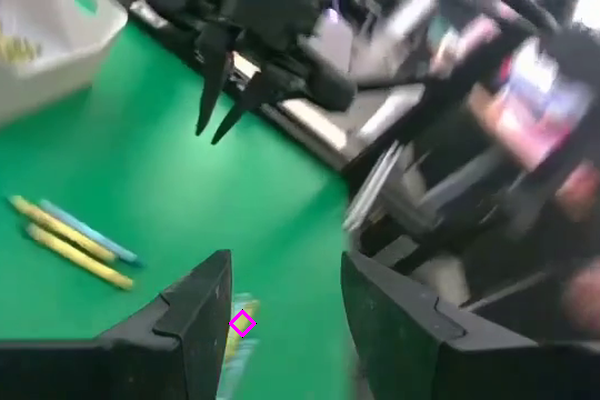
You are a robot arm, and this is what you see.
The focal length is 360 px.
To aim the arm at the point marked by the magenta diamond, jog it one inch to the left and six inches down.
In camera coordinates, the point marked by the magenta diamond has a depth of thirteen inches.
